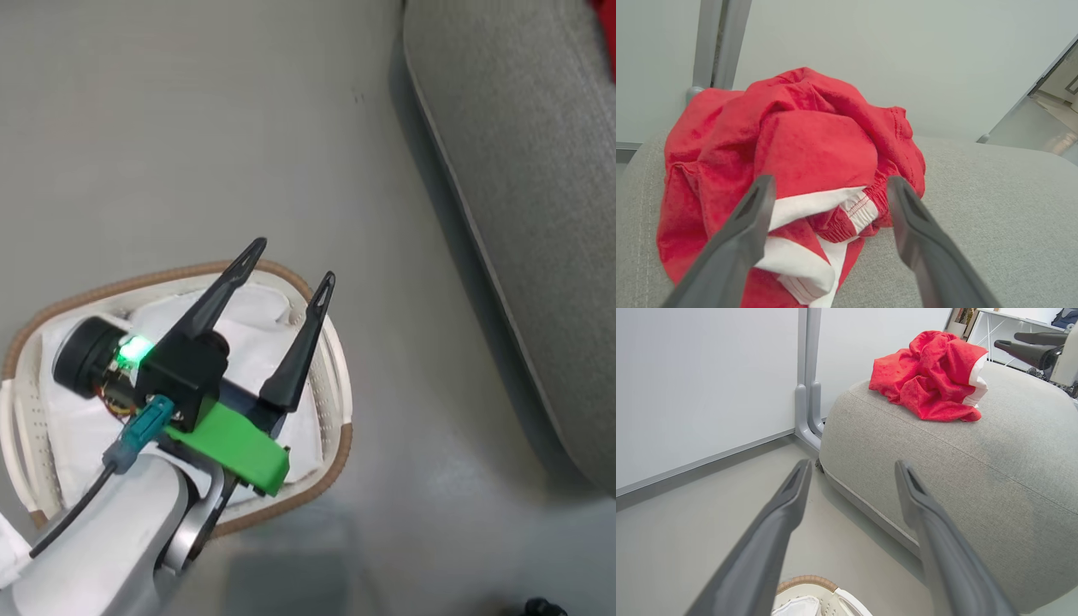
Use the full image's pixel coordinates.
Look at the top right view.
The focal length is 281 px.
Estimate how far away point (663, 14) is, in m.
0.46
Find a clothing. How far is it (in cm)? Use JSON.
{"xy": [798, 150], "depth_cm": 15.5}
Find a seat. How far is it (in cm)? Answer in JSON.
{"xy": [1026, 253], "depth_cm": 33.4}
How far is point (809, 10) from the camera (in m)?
0.54
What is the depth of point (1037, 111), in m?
3.21
